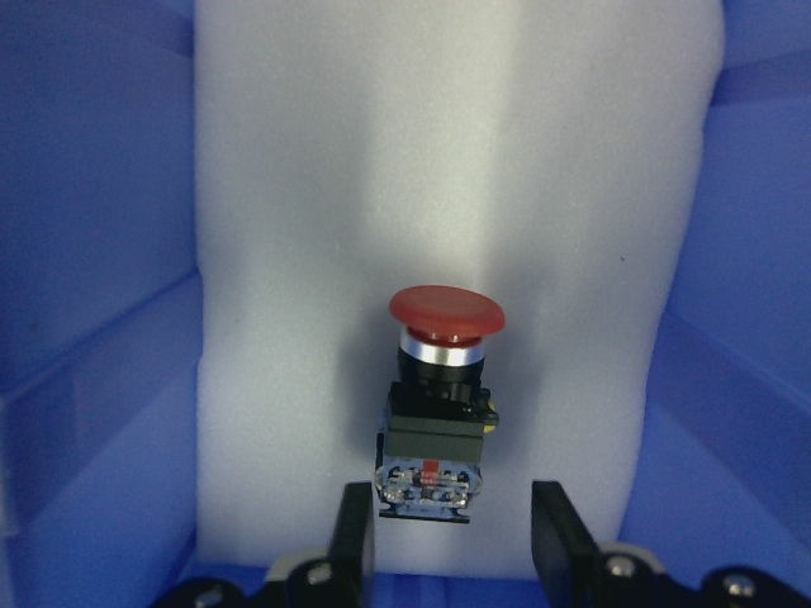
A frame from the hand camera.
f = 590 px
Prompt: Hey, is the hand aimed at the red button to within about 30 mm? (Y/N)
Response: N

Prompt: Estimate how much forward motion is left before the fingertips draw level with the red button. (Unit: millimeters) Use a full sentence.
Response: Looking down the gripper's axis, the fingertips are behind the red button by 37 mm.

